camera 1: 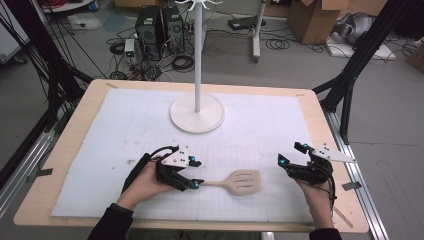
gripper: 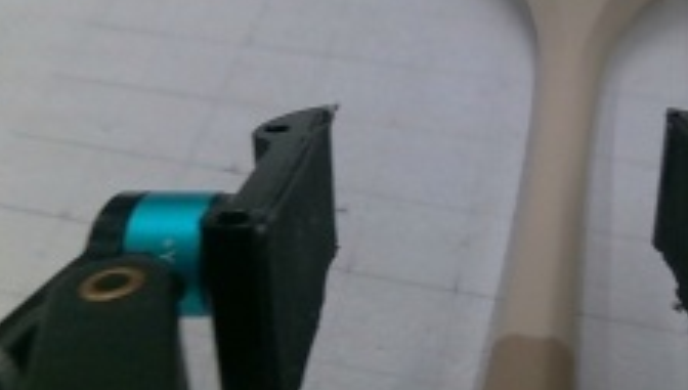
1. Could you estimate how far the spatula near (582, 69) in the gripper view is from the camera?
15.9 centimetres
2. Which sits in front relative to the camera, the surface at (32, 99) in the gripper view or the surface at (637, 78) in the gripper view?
the surface at (637, 78) in the gripper view
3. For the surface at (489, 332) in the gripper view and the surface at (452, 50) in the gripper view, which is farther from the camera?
the surface at (452, 50) in the gripper view
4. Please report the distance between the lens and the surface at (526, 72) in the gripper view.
16.8 centimetres
